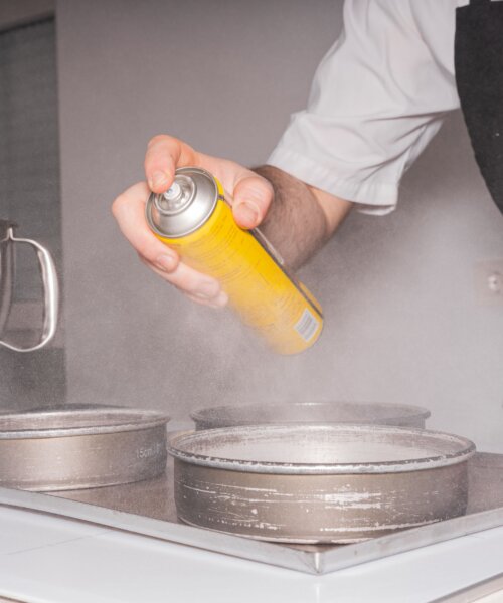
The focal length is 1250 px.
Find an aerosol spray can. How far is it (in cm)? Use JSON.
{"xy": [234, 259], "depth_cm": 106.0}
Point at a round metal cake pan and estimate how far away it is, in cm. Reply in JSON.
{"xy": [319, 479], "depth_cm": 81.3}
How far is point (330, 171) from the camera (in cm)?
137.3
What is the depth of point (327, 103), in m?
1.400
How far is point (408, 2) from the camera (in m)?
1.345
